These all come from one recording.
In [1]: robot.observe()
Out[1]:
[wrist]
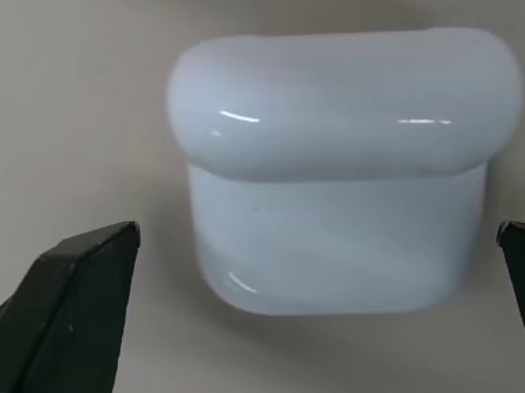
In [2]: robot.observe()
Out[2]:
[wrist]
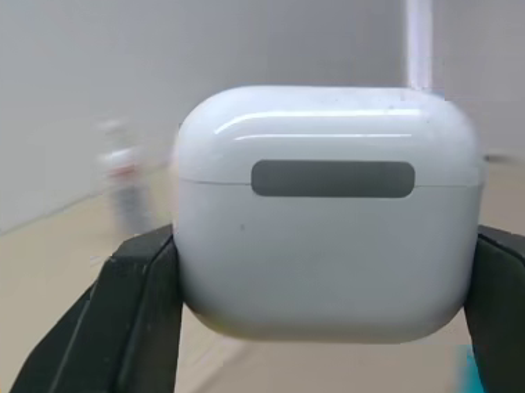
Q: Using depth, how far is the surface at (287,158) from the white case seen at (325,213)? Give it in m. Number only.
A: 0.010
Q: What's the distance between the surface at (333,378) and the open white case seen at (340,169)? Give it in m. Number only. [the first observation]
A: 0.051
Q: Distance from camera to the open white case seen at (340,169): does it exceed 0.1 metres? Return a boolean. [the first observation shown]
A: false
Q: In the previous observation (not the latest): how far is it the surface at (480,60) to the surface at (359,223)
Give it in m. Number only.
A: 0.030
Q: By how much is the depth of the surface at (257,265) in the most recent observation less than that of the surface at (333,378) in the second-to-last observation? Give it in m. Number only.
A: 0.024
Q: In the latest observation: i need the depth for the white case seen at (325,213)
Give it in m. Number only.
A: 0.082
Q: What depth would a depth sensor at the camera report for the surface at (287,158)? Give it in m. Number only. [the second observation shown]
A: 0.081
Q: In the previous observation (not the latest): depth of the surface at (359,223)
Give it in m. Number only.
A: 0.087
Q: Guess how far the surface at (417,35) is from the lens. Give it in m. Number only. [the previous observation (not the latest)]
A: 0.080
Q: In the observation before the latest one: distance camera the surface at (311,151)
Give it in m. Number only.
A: 0.077
